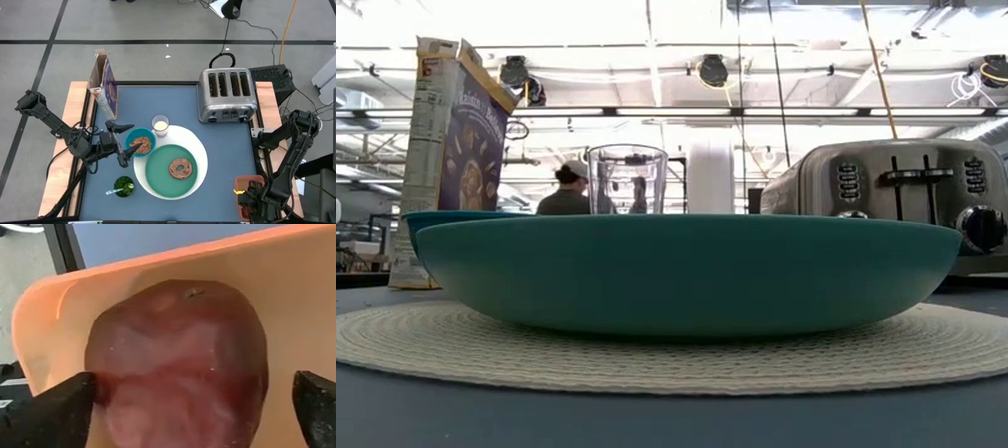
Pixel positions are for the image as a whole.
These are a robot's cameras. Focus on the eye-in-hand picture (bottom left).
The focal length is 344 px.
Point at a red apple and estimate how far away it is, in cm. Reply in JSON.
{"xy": [179, 397], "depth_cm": 9.1}
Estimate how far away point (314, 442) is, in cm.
9.3
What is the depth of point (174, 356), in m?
0.091
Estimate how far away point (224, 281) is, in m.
0.148
